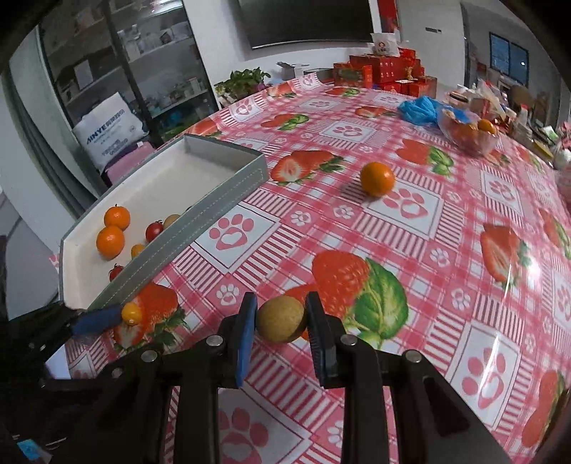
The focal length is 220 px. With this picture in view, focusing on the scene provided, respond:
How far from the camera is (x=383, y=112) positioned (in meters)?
0.347

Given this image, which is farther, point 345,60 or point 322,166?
point 345,60

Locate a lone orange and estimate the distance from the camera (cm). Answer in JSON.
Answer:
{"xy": [377, 178], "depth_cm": 18.3}

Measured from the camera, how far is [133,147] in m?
0.848

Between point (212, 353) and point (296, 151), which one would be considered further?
point (296, 151)

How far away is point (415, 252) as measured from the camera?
0.510 ft

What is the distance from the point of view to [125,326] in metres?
0.160

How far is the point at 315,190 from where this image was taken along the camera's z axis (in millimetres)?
223

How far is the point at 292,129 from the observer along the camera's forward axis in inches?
13.12

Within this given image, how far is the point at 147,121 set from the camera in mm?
1019

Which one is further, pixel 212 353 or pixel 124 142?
pixel 124 142

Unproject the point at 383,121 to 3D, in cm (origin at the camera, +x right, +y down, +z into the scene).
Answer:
(18.5, -21.9, 31.6)

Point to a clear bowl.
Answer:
[467, 134]

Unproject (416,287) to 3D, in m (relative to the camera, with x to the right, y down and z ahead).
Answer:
(0.101, 0.032, 0.138)

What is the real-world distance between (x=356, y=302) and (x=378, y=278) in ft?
0.083

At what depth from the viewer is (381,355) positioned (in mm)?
72

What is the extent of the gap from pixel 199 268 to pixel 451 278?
21.5cm

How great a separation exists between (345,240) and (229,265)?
0.100m

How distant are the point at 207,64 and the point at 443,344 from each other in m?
1.931

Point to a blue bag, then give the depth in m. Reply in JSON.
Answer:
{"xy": [419, 109], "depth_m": 0.288}

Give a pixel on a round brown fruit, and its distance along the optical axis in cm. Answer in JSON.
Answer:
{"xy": [281, 319], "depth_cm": 10.0}
